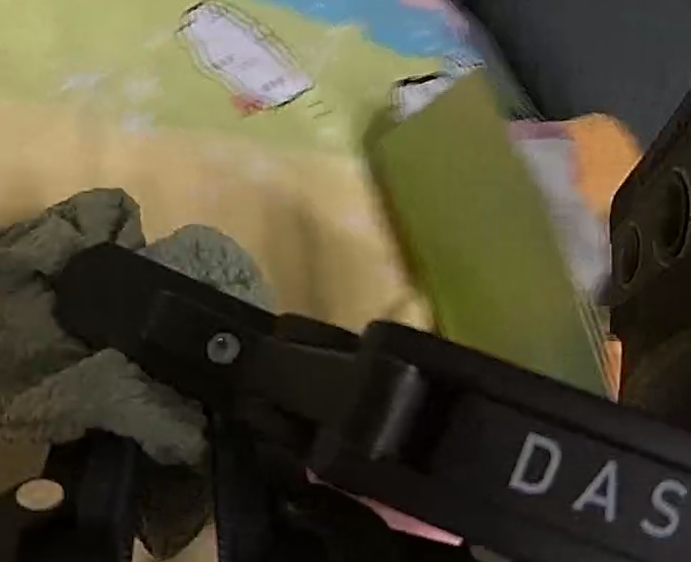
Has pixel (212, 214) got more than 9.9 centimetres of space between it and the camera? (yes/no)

yes

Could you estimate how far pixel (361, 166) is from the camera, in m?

about 0.329 metres

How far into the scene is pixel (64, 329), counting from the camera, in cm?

about 10.2 centimetres

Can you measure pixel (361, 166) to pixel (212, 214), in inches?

about 4.7 inches

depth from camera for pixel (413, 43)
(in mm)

about 486 millimetres

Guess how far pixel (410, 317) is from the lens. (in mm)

about 288 millimetres

